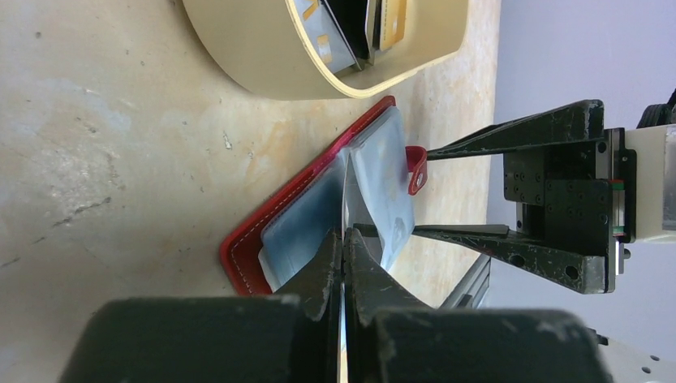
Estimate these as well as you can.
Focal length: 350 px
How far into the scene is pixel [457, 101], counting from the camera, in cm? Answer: approximately 38.9cm
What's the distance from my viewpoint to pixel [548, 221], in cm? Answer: approximately 21.7cm
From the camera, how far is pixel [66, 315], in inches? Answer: approximately 3.4in
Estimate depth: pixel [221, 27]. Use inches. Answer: approximately 3.9in
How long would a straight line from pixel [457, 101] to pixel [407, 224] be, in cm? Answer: approximately 20.6cm
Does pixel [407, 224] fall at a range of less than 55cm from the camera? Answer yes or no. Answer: yes
